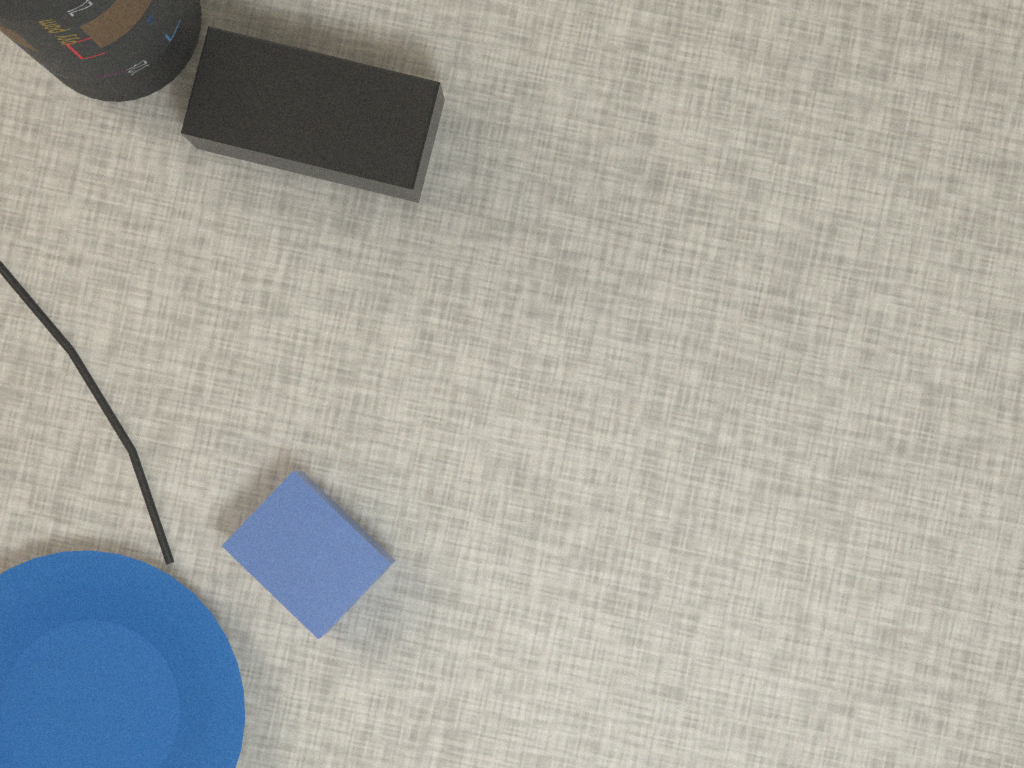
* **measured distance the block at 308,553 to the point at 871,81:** 324 millimeters
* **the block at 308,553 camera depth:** 803 millimeters
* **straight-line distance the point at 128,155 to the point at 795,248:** 300 millimeters
